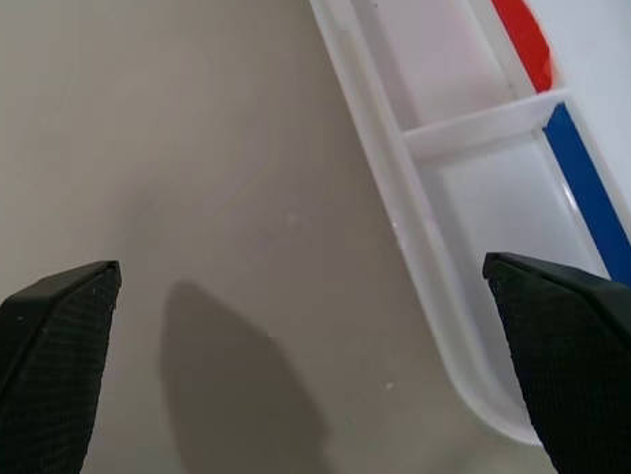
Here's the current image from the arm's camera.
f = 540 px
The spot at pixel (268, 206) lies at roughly 121 millimeters from the camera.
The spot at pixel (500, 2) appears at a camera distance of 132 millimeters.
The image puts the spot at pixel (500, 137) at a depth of 127 millimeters.
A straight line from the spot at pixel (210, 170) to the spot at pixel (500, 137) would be 67 millimeters long.
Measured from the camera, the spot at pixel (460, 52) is 137 millimeters away.
